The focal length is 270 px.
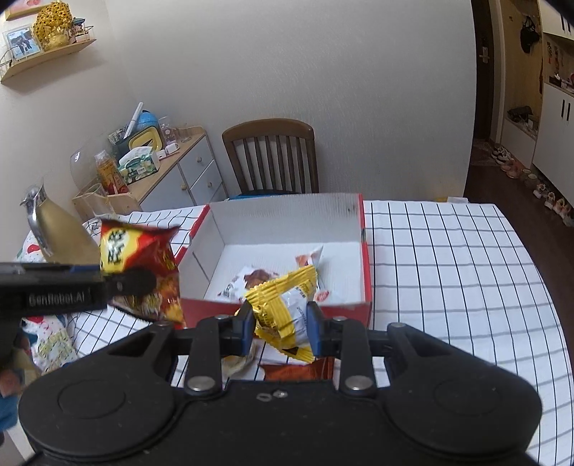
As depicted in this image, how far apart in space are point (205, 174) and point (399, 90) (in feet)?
3.06

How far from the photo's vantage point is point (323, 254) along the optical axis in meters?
0.47

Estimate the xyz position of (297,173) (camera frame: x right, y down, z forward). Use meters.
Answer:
(0.072, -0.326, 1.202)

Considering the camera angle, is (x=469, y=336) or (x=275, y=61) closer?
(x=469, y=336)

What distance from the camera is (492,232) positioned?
16.49 inches

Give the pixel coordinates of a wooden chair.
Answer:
(272, 157)

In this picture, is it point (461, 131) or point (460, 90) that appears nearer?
point (460, 90)

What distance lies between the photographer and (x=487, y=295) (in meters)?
0.33

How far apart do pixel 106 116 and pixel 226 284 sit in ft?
3.38

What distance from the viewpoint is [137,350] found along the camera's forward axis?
0.242ft

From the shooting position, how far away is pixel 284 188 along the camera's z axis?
1.27 metres

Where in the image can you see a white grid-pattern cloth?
[448,272]

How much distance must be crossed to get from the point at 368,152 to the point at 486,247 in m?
0.84

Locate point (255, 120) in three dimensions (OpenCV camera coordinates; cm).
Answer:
(-11.2, -53.9, 107.4)

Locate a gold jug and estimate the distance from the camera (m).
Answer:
[60,236], 0.430 m

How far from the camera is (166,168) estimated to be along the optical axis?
90.3 centimetres

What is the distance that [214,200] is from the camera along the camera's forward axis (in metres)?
1.25

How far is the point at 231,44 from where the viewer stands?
0.86 meters

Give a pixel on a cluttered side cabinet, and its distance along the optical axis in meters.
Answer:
(172,161), 0.940 meters

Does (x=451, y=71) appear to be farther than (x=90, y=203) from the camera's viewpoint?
Yes

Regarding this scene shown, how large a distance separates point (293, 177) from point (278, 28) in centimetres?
67.7

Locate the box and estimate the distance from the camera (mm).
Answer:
(280,222), 478 mm
